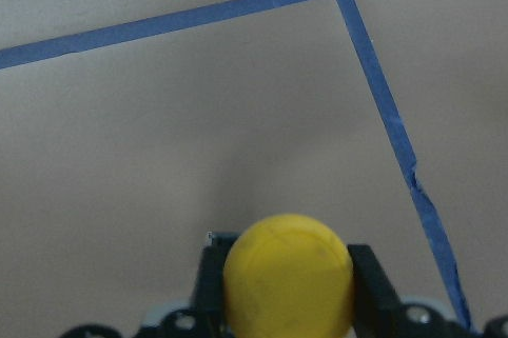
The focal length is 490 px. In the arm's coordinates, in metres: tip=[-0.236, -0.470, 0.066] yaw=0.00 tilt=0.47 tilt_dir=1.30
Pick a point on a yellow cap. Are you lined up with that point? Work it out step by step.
Yellow cap: at (288, 266)
Where the gripper would land: (285, 277)
Error right in the image ≈ -0.004 m
Error up in the image ≈ 0.003 m
Image right, in the arm's axes = (cos(yaw), sin(yaw)) = (cos(0.00), sin(0.00)) = (1.000, 0.000)
Image up, in the arm's axes = (-sin(yaw), cos(yaw)) = (0.000, 1.000)
Move = error right × image right + error up × image up = -0.004 × (1.000, 0.000) + 0.003 × (0.000, 1.000) = (-0.004, 0.003) m
Goal = tip + move = (-0.236, -0.470) + (-0.004, 0.003) = (-0.240, -0.467) m
Distance to move = √((-0.004)² + 0.003²) = 0.005 m
Lined up (within 0.02 m)? 0.005 < 0.02, so yes
